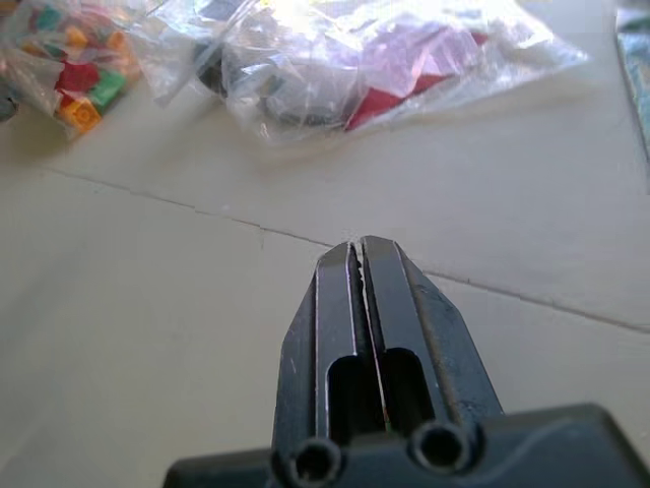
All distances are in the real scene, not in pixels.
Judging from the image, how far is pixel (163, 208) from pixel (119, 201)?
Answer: 4.7 centimetres.
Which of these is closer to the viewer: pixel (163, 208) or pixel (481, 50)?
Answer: Pixel (481, 50).
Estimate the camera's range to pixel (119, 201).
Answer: 31.1 centimetres.
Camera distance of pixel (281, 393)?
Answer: 6.1 centimetres.
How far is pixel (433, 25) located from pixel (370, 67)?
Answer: 4.8 centimetres.
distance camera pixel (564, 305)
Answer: 16.6 centimetres.
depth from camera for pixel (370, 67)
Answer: 25.2 centimetres.
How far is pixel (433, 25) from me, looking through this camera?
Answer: 25.1 centimetres.
